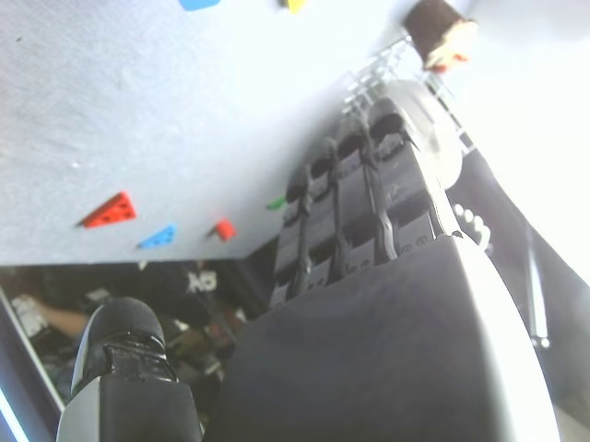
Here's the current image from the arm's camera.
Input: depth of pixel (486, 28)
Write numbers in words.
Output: sixteen inches
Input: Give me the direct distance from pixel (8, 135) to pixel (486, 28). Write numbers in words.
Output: twenty-one inches
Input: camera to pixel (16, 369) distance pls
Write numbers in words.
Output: eighteen inches
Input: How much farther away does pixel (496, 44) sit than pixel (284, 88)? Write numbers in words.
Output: four inches
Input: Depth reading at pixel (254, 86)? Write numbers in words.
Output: eleven inches
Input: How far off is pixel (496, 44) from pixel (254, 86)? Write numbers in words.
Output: fourteen inches
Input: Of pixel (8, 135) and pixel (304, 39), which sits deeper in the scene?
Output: pixel (304, 39)
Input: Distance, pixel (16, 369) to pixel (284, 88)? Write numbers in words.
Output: twenty-three inches
